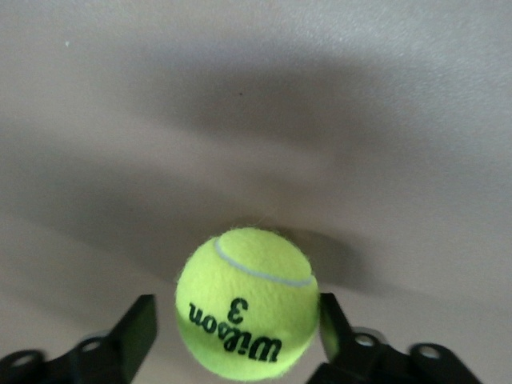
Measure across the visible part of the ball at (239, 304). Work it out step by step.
Real span ≈ 6.1 cm
Edges: (176, 304), (318, 304)
Span in the image = 318 - 176 = 142 px
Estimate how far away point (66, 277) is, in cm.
21.5
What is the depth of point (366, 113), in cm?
13.7
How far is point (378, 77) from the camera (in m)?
0.131
